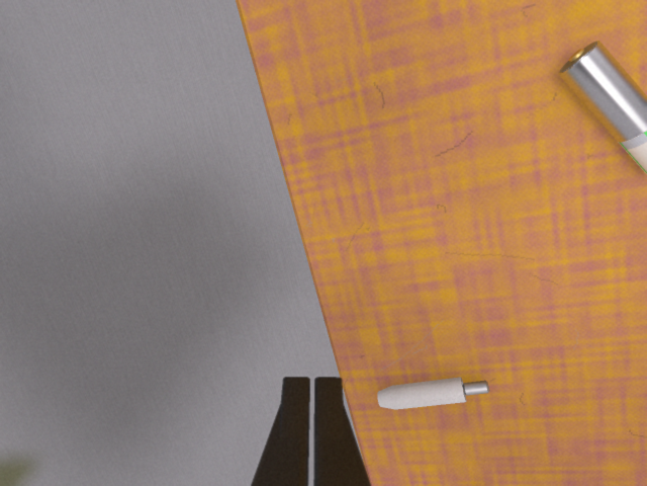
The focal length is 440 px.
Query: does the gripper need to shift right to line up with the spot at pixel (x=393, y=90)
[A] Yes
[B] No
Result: A
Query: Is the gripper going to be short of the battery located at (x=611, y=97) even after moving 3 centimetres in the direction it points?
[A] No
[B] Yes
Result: B
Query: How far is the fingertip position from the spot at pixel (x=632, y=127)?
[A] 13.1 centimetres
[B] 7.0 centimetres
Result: A
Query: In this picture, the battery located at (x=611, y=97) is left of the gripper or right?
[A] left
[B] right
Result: B
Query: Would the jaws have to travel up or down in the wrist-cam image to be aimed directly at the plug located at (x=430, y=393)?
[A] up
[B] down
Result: B
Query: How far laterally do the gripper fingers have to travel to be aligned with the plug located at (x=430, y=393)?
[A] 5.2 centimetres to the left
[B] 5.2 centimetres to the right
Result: B
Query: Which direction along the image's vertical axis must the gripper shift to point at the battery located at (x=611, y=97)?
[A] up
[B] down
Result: A
